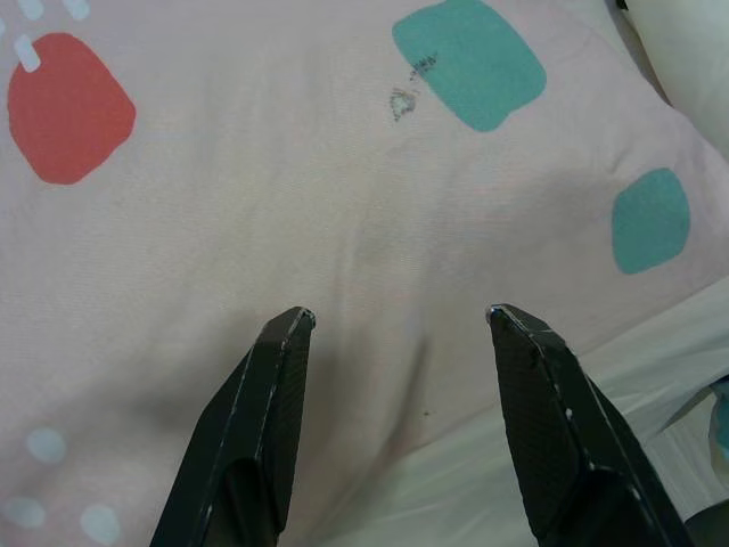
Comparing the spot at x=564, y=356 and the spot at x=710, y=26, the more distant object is the spot at x=710, y=26.
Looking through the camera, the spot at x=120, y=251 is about 5 inches away.
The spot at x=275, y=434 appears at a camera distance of 3 inches.
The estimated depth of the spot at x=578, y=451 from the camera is 3 inches.
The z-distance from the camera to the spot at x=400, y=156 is 6 inches.
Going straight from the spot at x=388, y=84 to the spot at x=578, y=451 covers 5 inches.
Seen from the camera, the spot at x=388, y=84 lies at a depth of 6 inches.
